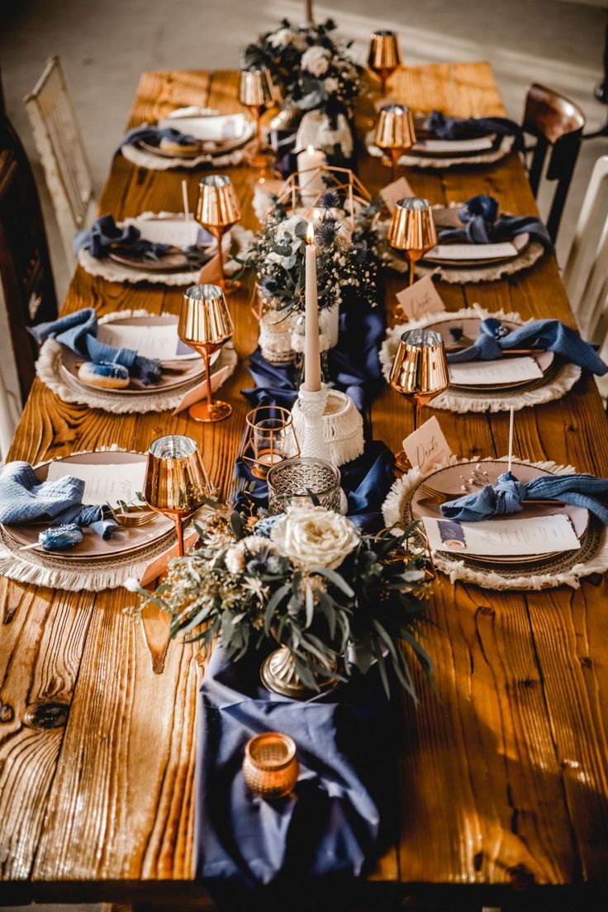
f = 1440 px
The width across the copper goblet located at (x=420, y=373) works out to 9 cm.
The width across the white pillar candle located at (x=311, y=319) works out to 2 cm.
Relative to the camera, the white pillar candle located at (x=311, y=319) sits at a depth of 211 cm.
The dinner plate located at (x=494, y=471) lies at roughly 233 cm from the camera.
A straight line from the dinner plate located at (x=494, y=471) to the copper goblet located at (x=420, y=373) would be 21 cm long.
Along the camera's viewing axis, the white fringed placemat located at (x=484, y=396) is 254 cm out.
